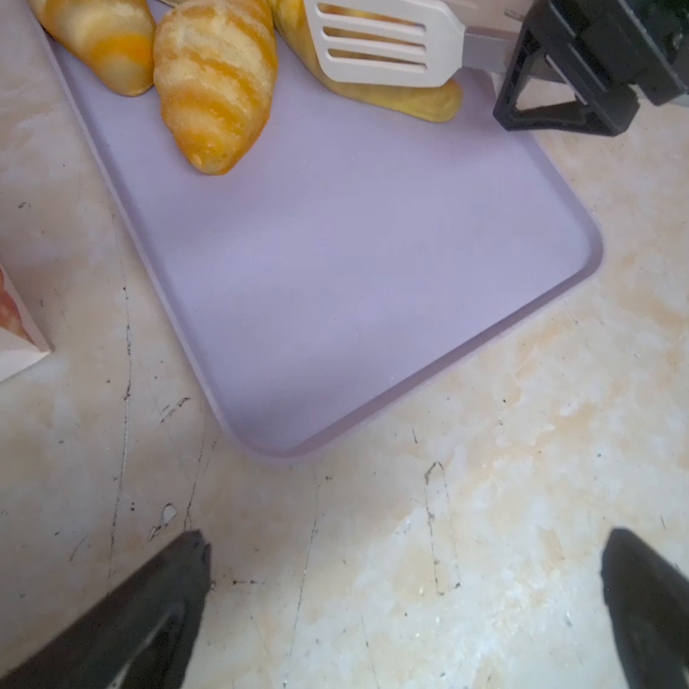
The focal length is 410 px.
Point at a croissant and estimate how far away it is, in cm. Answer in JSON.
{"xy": [213, 36], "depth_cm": 22.4}
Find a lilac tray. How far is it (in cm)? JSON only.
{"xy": [386, 234], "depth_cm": 25.7}
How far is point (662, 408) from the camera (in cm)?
26.3
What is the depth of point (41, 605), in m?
0.164
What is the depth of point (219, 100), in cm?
22.4
